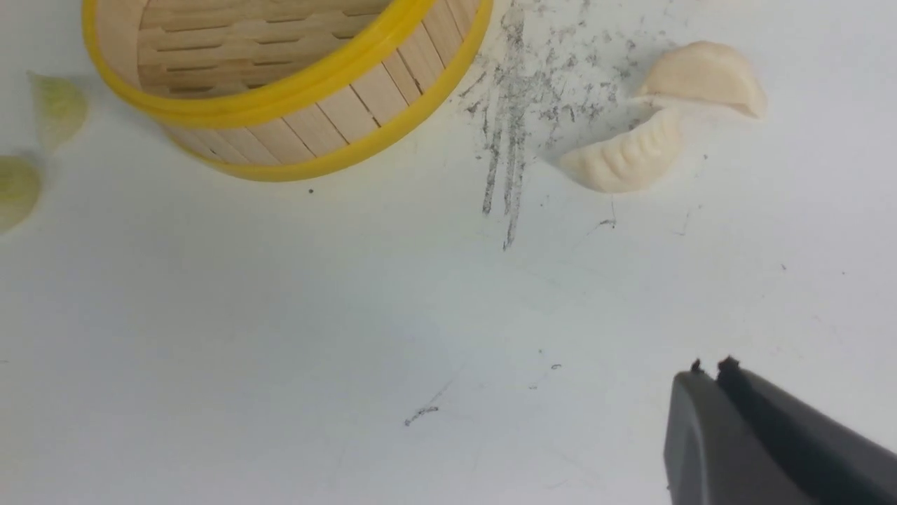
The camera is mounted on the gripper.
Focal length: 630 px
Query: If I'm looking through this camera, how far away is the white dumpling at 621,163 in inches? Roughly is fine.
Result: 11
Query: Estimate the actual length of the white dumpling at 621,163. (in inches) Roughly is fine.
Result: 2
